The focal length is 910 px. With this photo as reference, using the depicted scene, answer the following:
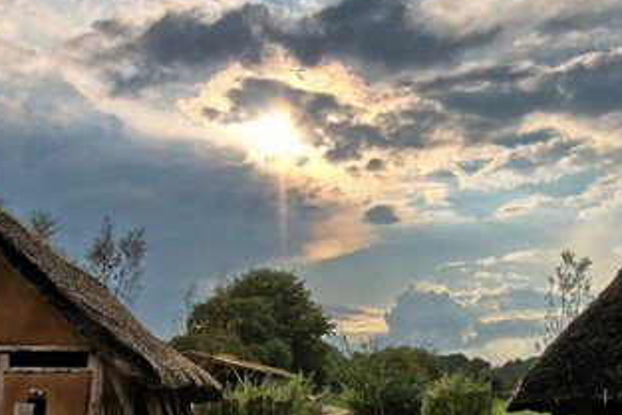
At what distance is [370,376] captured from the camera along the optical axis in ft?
118

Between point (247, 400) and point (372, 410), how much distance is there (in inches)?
410

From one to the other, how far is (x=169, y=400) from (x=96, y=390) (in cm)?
419

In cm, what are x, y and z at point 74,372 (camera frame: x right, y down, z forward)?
(-369, 259, 1429)

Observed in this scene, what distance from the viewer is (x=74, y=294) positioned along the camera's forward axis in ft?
46.6

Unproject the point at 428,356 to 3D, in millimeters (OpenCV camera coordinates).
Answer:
(5904, 7530, 45818)

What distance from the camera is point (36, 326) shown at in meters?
14.4

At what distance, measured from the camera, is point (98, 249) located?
41520mm

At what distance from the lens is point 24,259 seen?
1434cm

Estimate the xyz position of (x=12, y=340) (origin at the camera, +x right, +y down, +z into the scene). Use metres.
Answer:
(-4.69, 2.10, 14.39)

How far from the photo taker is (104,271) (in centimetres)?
4133

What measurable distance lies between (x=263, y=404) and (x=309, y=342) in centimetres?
2588

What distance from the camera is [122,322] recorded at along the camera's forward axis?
16004 millimetres

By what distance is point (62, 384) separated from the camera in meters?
14.3

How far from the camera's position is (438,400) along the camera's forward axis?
25865 millimetres
